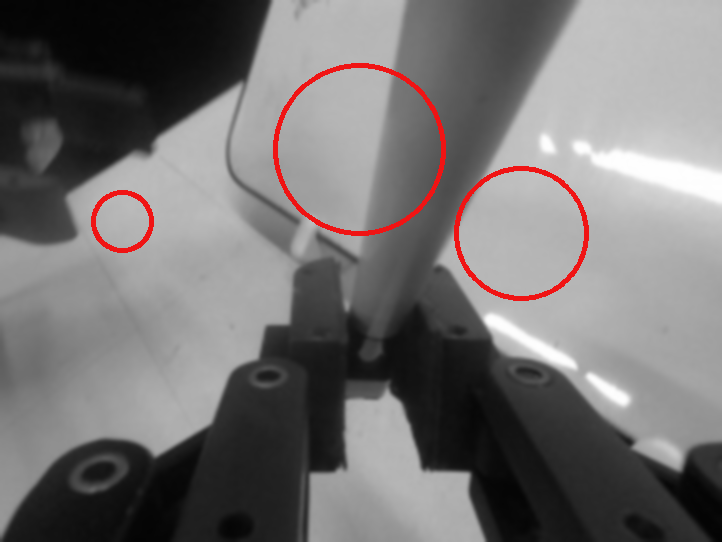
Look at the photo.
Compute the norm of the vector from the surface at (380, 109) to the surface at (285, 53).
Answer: About 97 mm.
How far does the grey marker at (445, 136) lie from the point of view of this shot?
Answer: About 47 mm.
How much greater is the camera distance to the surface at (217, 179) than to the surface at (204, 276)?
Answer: About 80 mm.
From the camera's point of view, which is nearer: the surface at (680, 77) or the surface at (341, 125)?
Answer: The surface at (680, 77).
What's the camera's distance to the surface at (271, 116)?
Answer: About 284 mm.
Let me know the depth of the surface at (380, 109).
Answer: About 220 mm.
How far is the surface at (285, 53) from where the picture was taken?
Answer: About 281 mm.
